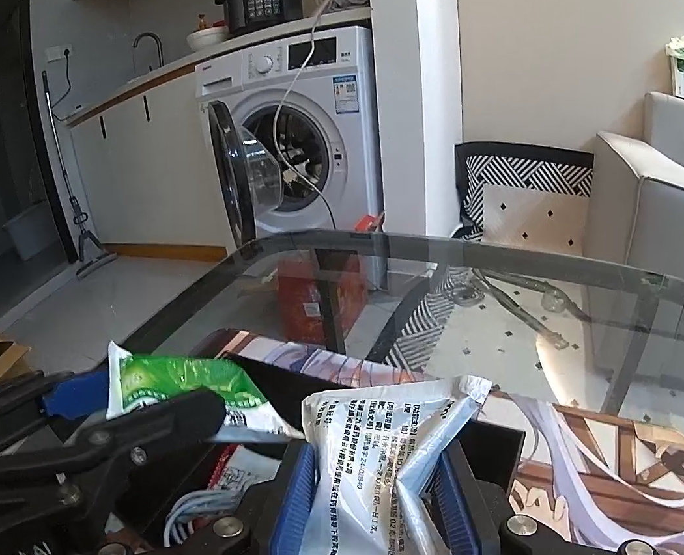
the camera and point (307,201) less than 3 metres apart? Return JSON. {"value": true}
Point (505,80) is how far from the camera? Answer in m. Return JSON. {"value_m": 1.28}
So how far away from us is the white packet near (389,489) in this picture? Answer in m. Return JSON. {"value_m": 0.10}
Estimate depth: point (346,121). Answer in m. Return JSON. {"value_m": 1.06}
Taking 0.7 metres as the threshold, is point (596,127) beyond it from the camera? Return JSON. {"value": true}
